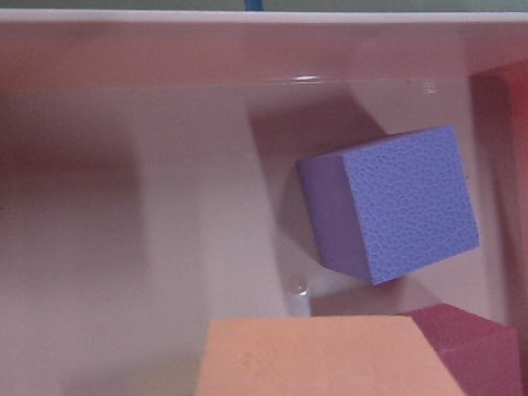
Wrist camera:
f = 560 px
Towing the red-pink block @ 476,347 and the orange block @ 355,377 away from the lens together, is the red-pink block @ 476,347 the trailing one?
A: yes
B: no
B

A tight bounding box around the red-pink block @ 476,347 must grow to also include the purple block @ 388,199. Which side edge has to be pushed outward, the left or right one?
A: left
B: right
A

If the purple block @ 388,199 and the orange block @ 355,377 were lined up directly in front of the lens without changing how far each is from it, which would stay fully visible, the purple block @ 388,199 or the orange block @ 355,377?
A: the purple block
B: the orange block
B

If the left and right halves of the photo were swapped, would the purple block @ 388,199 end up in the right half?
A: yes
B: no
B

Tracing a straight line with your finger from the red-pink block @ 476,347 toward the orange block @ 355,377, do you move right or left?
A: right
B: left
B

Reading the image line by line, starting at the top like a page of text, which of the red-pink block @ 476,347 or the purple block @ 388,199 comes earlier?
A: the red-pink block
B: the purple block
B

